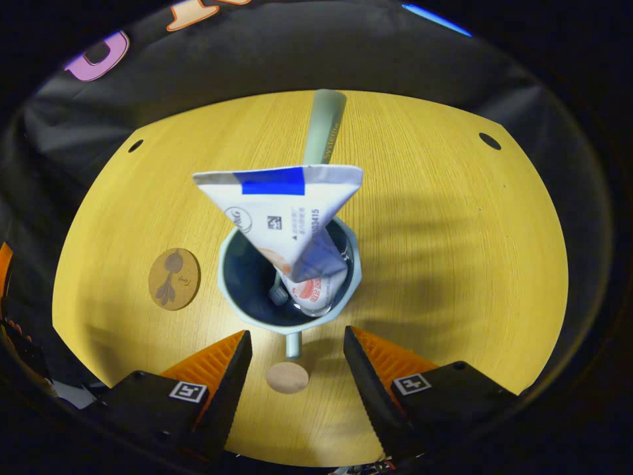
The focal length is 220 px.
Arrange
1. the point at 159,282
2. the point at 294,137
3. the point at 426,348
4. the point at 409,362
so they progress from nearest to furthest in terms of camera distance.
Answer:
the point at 409,362 < the point at 426,348 < the point at 159,282 < the point at 294,137

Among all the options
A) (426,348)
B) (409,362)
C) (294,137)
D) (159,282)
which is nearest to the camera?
(409,362)

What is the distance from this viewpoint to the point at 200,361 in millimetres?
84

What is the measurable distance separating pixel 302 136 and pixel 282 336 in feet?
0.92

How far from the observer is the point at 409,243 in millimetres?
191

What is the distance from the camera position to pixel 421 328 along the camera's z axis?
15.6 cm

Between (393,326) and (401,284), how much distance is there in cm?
4.2

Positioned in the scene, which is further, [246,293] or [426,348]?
[426,348]

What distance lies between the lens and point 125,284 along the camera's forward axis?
0.19m

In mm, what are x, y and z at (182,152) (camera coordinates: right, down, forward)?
(-228, -173, 289)

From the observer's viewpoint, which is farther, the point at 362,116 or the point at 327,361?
the point at 362,116

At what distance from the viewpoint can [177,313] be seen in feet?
0.58

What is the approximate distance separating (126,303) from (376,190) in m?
0.35

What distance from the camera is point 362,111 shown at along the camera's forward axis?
29.1 cm

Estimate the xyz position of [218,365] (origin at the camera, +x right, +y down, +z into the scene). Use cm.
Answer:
(-5.0, 7.7, 8.4)

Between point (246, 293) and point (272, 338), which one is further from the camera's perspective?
point (272, 338)

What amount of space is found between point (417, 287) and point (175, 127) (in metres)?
0.56

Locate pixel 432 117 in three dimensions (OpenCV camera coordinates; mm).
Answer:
(219, -245, 283)

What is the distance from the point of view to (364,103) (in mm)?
305

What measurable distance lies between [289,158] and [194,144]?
0.20 meters

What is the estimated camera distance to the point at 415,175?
22.4cm

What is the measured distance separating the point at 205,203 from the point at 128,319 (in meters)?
0.21

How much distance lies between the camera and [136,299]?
18.3 cm
